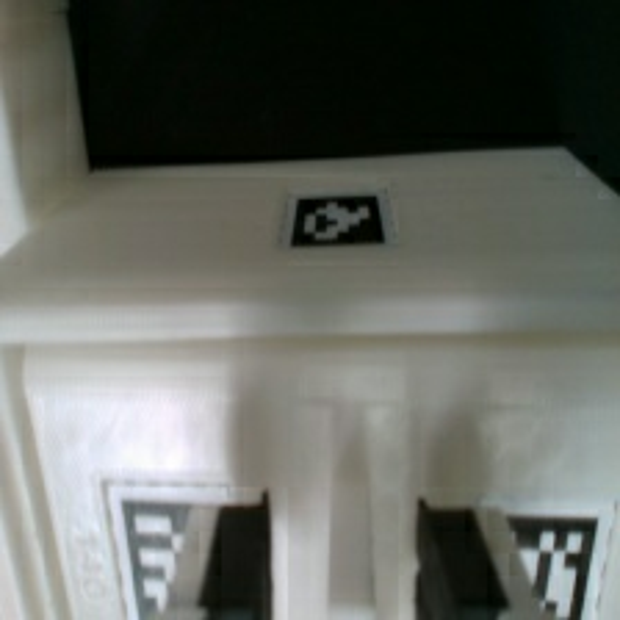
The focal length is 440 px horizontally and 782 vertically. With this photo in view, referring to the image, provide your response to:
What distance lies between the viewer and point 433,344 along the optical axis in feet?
0.256

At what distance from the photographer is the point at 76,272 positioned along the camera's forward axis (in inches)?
3.47

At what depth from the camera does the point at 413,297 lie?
0.078 metres

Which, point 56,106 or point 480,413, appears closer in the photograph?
point 480,413

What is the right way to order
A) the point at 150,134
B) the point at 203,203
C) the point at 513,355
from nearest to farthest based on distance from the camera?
the point at 513,355
the point at 203,203
the point at 150,134

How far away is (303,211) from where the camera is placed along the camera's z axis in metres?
0.094

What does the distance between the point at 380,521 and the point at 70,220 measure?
8.2 cm

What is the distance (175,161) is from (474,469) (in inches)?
3.73

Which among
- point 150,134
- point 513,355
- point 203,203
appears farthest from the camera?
point 150,134

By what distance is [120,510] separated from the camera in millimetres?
91

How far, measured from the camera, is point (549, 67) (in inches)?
4.69

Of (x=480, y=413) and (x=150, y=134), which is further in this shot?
(x=150, y=134)

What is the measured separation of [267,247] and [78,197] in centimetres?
6.0

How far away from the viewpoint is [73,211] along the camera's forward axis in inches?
4.28

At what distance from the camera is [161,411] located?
85 millimetres

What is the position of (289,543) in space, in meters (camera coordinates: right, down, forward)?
(-0.005, 0.027, 0.088)

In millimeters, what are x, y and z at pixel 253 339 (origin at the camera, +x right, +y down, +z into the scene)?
(-11, 4, 80)

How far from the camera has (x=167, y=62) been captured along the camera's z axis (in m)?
0.123

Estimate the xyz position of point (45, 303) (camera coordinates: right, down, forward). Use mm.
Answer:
(-50, 0, 81)

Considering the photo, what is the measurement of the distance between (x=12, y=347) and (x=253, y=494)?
48 mm

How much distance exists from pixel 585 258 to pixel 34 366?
4.14 inches

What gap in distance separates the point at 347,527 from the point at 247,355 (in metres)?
0.026
